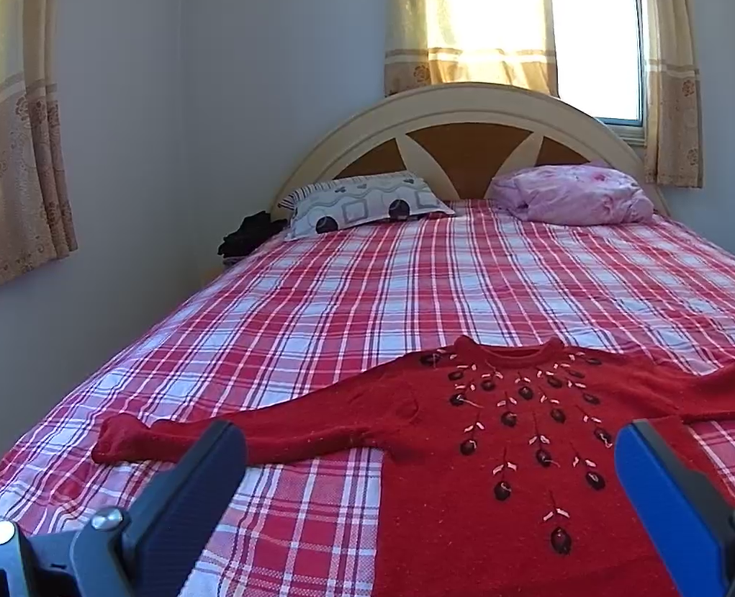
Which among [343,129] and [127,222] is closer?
[127,222]

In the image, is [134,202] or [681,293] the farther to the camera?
[134,202]

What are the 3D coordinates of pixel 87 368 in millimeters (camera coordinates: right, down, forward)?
(-1079, 259, 1424)

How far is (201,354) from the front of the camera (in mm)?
748

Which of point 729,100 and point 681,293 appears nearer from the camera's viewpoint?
point 681,293

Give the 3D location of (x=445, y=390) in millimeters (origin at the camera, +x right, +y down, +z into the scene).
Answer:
(103, 124, 578)

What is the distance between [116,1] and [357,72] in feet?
3.977

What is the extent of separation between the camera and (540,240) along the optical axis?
4.137ft

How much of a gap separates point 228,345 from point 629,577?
0.704 meters

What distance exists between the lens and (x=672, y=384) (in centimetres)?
49.7

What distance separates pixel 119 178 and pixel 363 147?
1.107 meters

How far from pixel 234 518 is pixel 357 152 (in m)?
1.798

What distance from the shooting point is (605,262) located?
40.36 inches

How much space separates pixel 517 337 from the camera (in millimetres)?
708

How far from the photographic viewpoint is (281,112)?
199.8 cm

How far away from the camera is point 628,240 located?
4.077 ft

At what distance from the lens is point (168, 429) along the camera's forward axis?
1.712ft

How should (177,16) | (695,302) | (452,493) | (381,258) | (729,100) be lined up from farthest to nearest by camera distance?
(177,16)
(729,100)
(381,258)
(695,302)
(452,493)

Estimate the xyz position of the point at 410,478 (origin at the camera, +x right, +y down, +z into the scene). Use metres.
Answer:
(0.041, 0.188, 0.433)

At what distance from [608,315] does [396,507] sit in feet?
1.902

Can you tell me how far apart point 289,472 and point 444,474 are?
17.4 centimetres

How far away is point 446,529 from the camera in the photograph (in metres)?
0.363

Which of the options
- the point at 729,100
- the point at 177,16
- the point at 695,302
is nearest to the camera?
the point at 695,302
